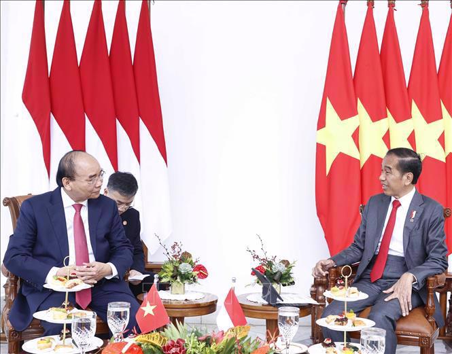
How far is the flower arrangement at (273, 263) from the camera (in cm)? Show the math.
Endpoints: (247, 247), (294, 283)
Real size: about 36.6 cm
Size in the image = sqrt((294 - 247)^2 + (283 - 247)^2) = 59 px
Focal length: about 570 px
Depth = focal length * real size / size in the image = 570 * 36.6 / 59 = 353.6 cm
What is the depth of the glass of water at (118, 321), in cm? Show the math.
Endpoints: (119, 301), (116, 341)
Real size: about 15.2 cm
Size in the image = sqrt((119 - 116)^2 + (341 - 301)^2) = 40 px
Depth = focal length * real size / size in the image = 570 * 15.2 / 40 = 216.6 cm
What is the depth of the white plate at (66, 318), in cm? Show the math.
Endpoints: (32, 316), (91, 314)
Real size: about 25.2 cm
Size in the image = sqrt((91 - 32)^2 + (316 - 314)^2) = 59 px
Depth = focal length * real size / size in the image = 570 * 25.2 / 59 = 243.5 cm
